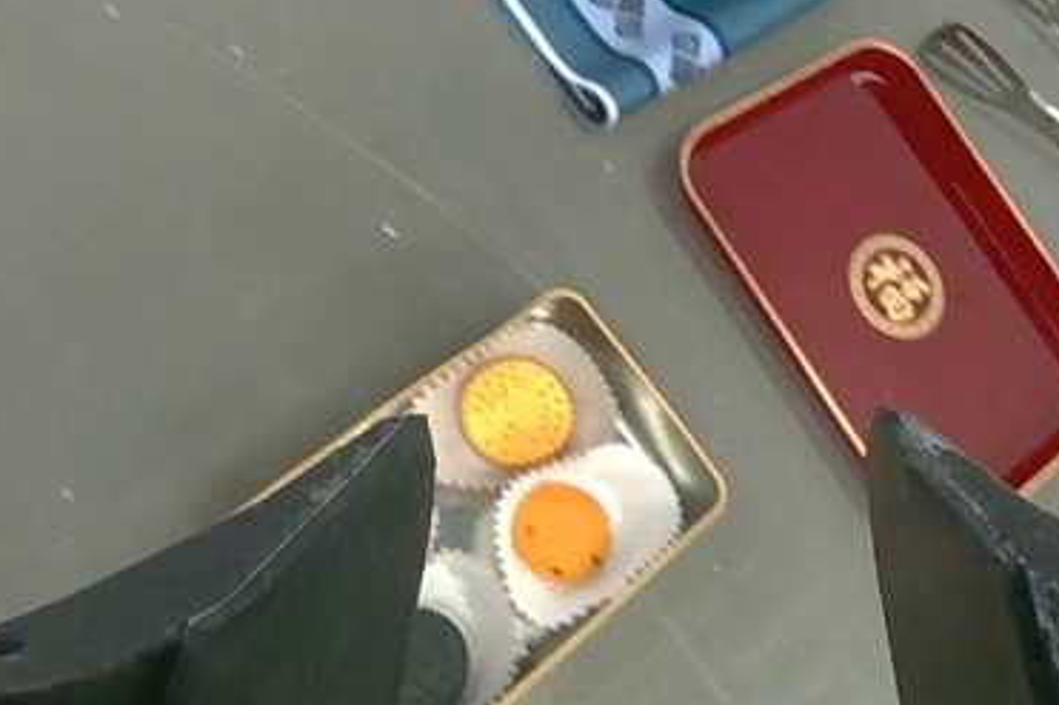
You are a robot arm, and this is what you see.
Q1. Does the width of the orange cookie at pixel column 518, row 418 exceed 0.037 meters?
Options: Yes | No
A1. Yes

